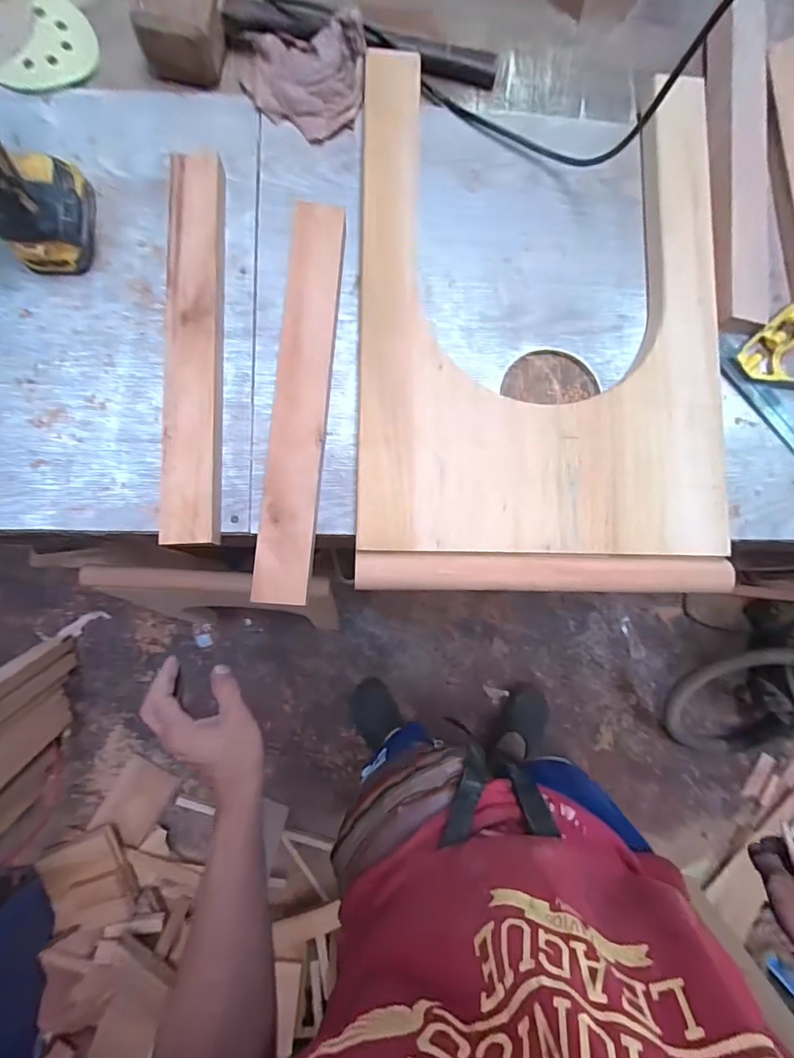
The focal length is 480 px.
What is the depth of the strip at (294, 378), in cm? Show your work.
Edges: (323, 206), (278, 606)
True size ≈ 39.5 cm
Size in pixels = sqrt((323 - 278)^2 + (606 - 206)^2) = 403 px
Depth = focal length * true size / size in pixels = 480 * 39.5 / 403 = 47.0 cm
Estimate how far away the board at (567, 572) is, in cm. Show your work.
Edges: (354, 570), (735, 575)
True size ≈ 37.1 cm
Size in pixels = sqrt((735 - 354)^2 + (575 - 570)^2) = 381 px
Depth = focal length * true size / size in pixels = 480 * 37.1 / 381 = 46.7 cm
